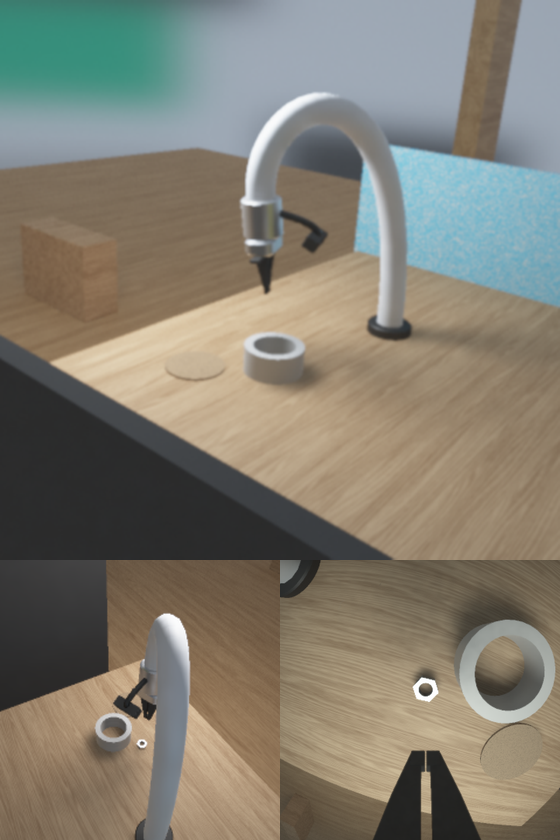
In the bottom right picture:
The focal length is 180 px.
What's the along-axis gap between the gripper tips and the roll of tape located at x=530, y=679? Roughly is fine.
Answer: 0.08 m
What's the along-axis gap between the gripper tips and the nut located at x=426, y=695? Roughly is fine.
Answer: 0.10 m
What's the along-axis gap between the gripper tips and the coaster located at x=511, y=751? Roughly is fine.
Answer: 0.09 m
